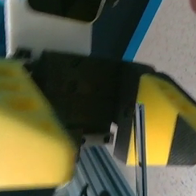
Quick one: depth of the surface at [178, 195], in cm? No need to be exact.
It's 44cm away.
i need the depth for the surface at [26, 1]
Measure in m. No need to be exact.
It's roughly 0.17m from the lens.
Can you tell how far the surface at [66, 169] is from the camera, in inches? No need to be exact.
4in.
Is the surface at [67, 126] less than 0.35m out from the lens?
yes
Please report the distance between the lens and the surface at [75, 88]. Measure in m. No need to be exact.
I'd say 0.19m.
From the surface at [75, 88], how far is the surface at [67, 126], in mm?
Straight line: 24mm.
